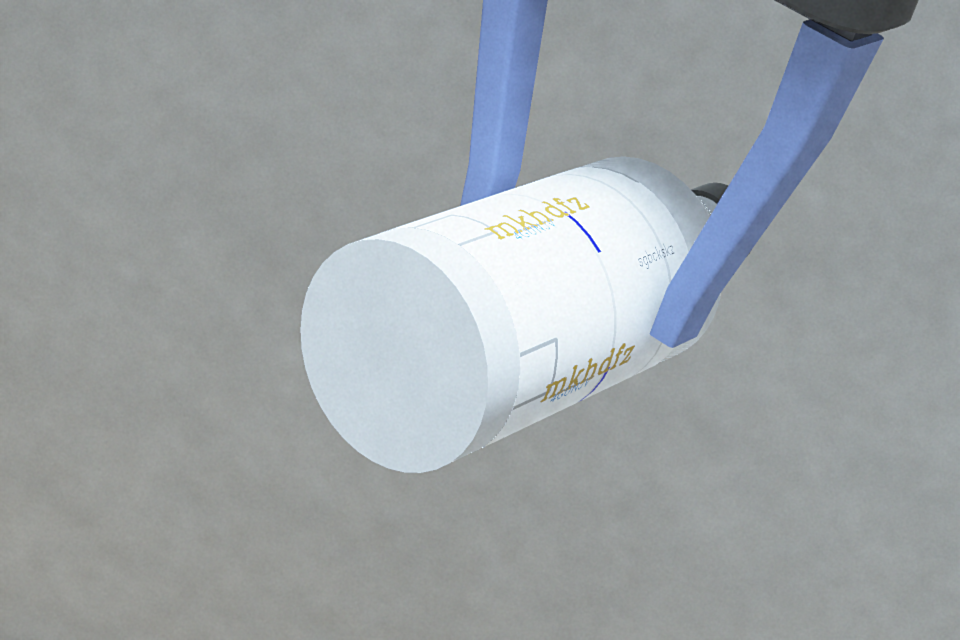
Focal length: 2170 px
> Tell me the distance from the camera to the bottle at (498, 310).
0.604 m
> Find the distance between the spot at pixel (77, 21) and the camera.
1.094 m
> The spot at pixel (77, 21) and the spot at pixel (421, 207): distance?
0.197 m
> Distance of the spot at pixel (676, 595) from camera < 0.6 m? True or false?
false
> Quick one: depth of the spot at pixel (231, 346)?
1.268 m
